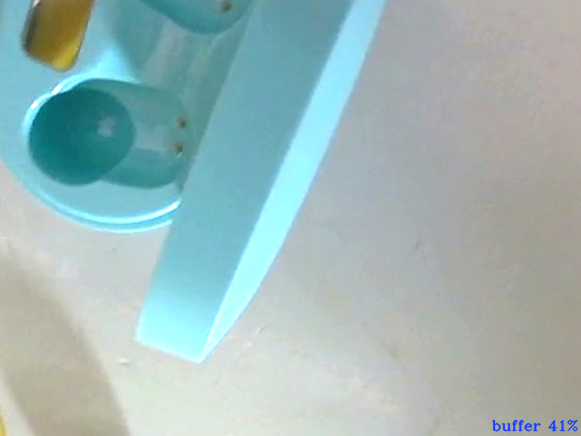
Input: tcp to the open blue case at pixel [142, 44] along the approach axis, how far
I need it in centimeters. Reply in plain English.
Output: It's 1.5 centimetres.
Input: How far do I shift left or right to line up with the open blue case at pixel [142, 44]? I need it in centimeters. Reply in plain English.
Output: That's 2.4 centimetres left.
